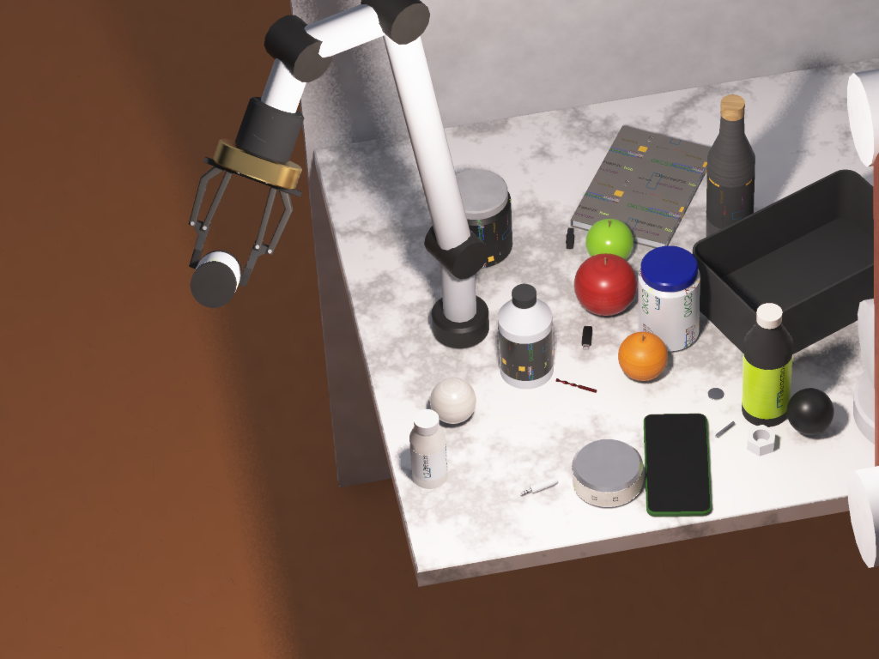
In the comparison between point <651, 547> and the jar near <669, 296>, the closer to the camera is the jar near <669, 296>.
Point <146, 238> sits 17.4 feet from the camera.
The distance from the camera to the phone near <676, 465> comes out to 13.2 feet.
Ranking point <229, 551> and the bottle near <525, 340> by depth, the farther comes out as point <229, 551>.
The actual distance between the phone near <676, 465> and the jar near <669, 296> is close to 0.7 feet.
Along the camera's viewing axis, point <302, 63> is 12.4 feet out.
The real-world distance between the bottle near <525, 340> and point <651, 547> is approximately 2.8 feet.
